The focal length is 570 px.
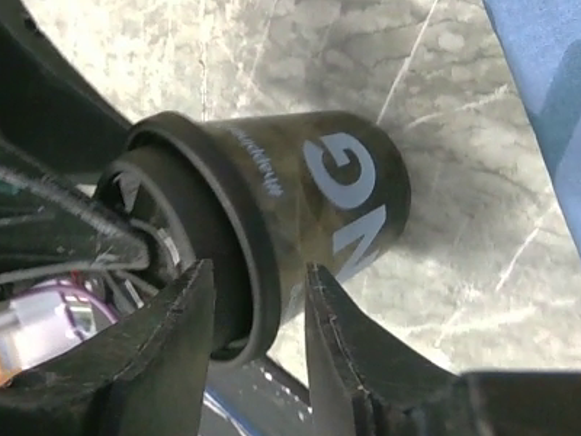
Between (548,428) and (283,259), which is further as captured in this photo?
(283,259)

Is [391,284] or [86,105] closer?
[86,105]

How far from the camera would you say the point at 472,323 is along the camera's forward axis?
233 mm

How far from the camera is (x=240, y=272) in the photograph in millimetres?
170

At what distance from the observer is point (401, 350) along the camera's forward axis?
3.56 inches

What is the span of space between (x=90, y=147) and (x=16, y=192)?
4.7cm

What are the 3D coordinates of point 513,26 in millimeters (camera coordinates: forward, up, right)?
(170, 57, 67)

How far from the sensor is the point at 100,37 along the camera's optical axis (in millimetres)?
402

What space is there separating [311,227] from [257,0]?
14.0cm

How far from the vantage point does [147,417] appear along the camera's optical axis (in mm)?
85

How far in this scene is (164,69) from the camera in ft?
1.148

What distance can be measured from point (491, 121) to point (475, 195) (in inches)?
1.13

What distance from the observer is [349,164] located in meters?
0.205

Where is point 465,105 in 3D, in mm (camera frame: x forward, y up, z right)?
(206, 41, 63)

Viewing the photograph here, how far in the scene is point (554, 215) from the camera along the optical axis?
0.637 ft

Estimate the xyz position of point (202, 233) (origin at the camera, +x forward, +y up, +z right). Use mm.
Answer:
(166, -4, -26)

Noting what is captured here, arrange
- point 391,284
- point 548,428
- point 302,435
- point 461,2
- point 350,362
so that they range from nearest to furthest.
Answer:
point 548,428, point 350,362, point 461,2, point 391,284, point 302,435

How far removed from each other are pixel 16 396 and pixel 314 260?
0.127 m

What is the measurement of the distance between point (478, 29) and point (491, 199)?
2.38 inches

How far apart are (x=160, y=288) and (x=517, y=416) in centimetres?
17.6

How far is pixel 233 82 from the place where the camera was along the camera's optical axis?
0.993ft

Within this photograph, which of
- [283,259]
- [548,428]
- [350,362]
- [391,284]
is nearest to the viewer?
[548,428]

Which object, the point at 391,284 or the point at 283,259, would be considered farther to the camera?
the point at 391,284
